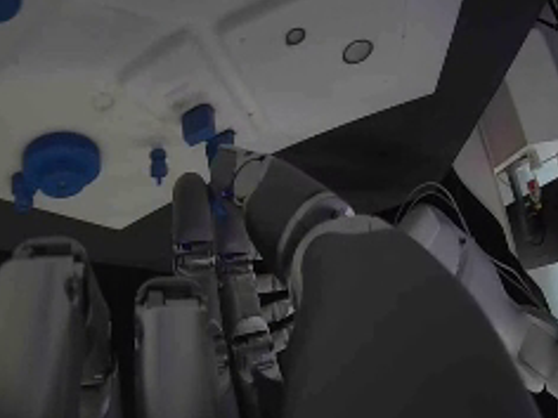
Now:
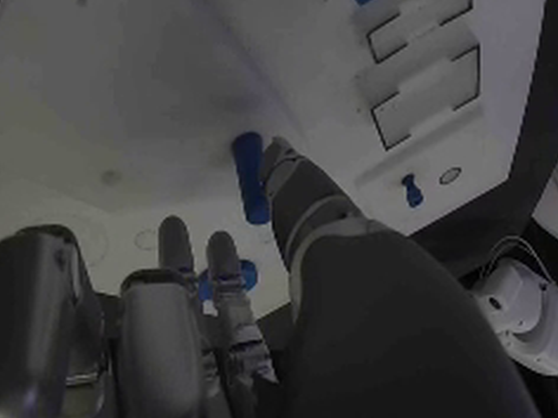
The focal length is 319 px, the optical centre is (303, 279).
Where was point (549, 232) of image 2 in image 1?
[469, 189]
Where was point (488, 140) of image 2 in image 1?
[414, 20]
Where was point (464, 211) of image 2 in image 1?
[378, 122]
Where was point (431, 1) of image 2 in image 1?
out of view
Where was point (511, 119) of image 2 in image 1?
out of view
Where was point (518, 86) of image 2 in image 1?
out of view
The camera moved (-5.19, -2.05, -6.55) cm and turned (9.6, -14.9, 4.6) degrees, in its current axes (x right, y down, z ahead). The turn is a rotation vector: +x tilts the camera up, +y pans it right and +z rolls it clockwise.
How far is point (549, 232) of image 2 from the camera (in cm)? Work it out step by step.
In image 1: (469, 189)
Lens distortion: too large to triangulate
Depth ≈ 125.8 cm
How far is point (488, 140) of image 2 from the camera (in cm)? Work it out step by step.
In image 1: (414, 20)
Lens distortion: too large to triangulate
Depth ≈ 25.0 cm
